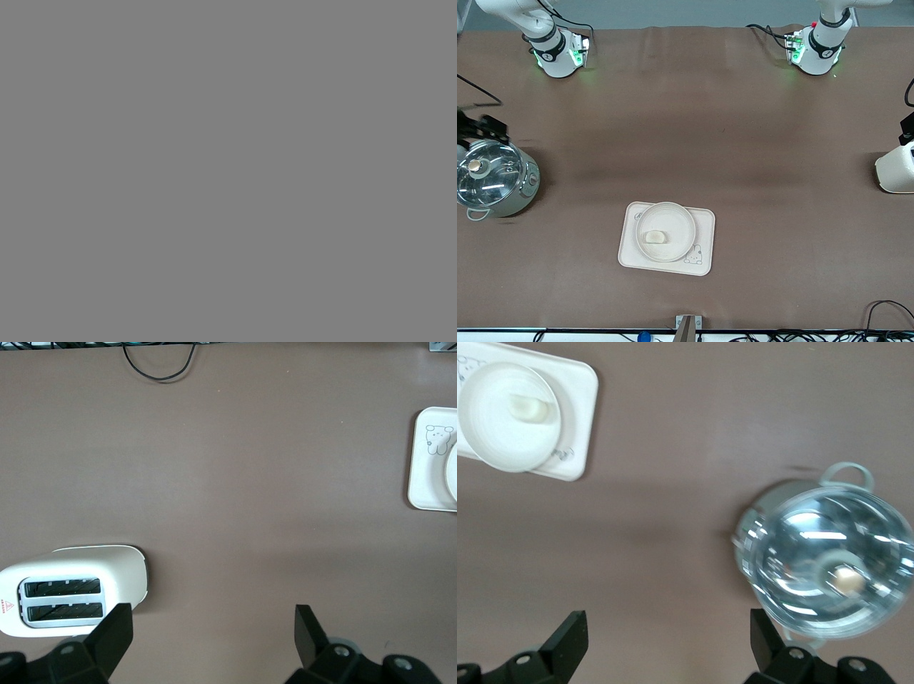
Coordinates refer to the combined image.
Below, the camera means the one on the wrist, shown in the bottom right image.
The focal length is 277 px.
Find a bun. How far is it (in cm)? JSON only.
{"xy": [527, 408], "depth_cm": 49.7}
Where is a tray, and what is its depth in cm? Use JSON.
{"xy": [579, 456], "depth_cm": 53.6}
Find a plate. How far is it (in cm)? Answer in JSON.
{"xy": [489, 427], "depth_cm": 53.3}
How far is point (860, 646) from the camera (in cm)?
58.2
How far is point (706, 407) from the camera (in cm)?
51.1
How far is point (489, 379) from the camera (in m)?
0.516
